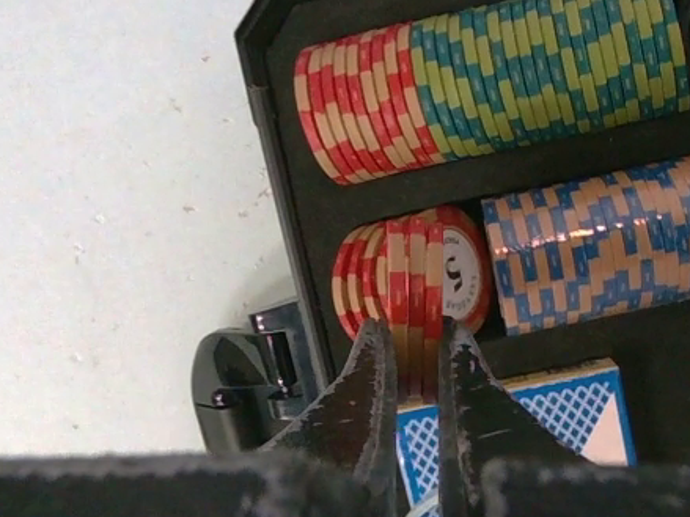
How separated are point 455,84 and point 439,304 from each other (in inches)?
2.55

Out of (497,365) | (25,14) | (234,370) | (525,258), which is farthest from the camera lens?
(25,14)

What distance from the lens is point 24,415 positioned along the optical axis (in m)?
0.28

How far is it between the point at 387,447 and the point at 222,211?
0.603ft

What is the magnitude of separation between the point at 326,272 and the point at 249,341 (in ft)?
0.13

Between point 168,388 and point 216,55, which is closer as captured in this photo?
point 216,55

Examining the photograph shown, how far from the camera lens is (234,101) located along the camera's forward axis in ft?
0.81

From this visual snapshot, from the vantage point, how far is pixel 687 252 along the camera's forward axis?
0.16 metres

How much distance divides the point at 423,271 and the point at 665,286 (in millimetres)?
75

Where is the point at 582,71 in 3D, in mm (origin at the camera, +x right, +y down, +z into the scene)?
(60, -47, 164)

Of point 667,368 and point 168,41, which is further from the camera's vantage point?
point 168,41

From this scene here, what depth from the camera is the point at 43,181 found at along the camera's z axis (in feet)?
0.85

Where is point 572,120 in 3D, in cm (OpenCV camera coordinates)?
(6.0, -3.6, 17.2)

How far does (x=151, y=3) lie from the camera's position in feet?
0.80

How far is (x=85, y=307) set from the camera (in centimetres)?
26.5

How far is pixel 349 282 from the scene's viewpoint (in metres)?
0.19

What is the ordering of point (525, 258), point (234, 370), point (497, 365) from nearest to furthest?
point (525, 258) → point (497, 365) → point (234, 370)

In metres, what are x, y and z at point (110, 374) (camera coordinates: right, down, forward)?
(-0.087, 0.044, 0.267)

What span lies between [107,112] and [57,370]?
99 millimetres

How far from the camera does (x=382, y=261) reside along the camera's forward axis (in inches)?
7.26

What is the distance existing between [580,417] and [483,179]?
71 mm

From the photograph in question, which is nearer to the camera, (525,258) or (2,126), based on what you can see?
(525,258)

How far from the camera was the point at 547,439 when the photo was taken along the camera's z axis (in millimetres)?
80
